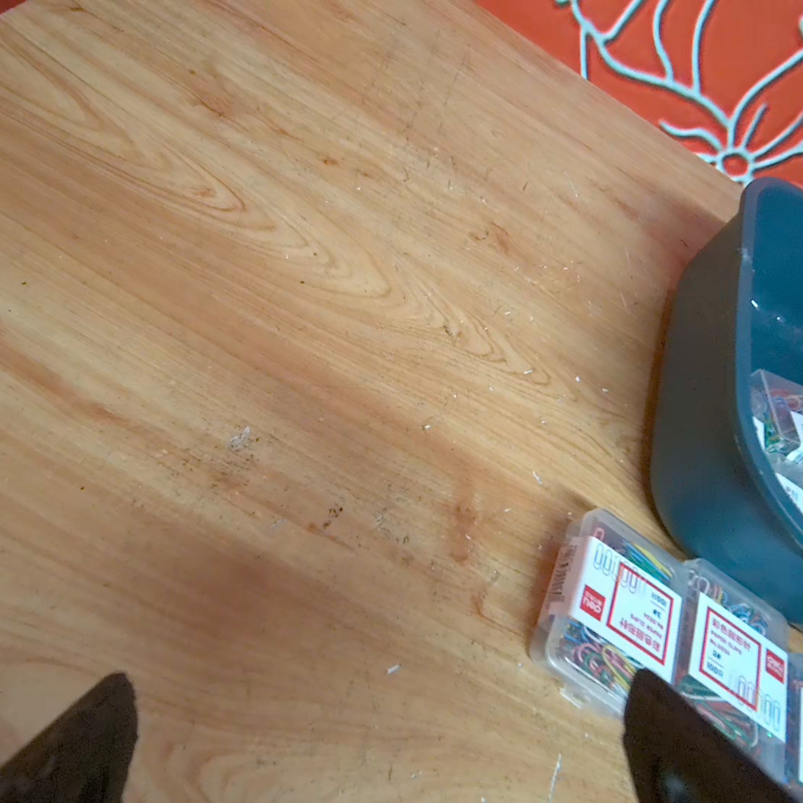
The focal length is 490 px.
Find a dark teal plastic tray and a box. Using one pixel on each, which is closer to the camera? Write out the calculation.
Dark teal plastic tray: at (799, 300), depth ≈ 34.2 cm
Box: at (610, 612), depth ≈ 19.6 cm
Comparison: 19.6 < 34.2
Closer to the camera: box
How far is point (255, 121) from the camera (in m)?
0.283
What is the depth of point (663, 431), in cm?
26.0
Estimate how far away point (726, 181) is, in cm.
44.4
